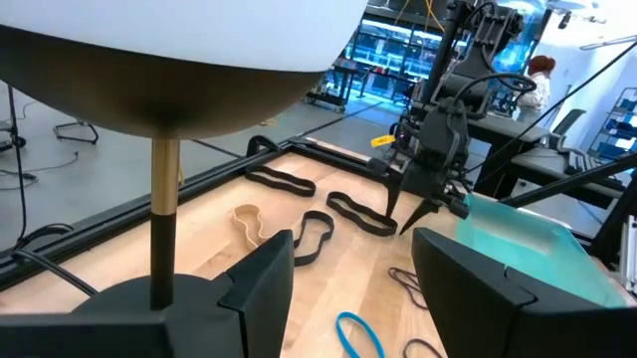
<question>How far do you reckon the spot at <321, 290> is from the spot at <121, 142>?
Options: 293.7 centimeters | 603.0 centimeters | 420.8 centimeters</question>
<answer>293.7 centimeters</answer>
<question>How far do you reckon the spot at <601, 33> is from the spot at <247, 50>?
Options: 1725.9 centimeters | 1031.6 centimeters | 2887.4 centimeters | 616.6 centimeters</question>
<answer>616.6 centimeters</answer>
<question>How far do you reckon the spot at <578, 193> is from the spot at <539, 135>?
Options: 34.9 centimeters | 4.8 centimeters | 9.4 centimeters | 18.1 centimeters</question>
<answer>34.9 centimeters</answer>
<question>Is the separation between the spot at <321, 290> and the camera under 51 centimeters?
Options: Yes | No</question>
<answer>Yes</answer>
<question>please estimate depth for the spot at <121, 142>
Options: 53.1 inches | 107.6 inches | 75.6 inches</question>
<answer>107.6 inches</answer>
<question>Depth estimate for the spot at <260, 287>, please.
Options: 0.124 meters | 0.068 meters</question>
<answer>0.068 meters</answer>
